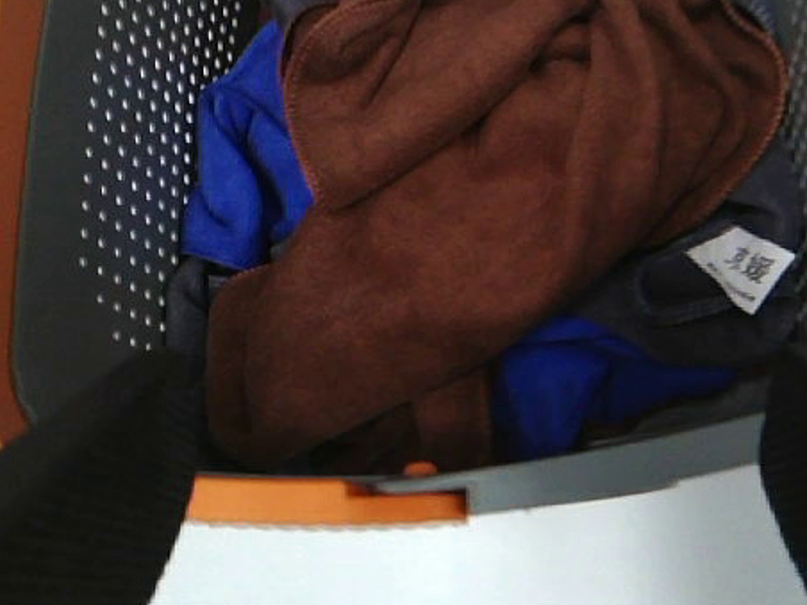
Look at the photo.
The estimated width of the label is 1.1 inches.
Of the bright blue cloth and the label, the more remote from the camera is the bright blue cloth.
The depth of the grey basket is 13.3 inches.
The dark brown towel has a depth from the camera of 12.6 inches.
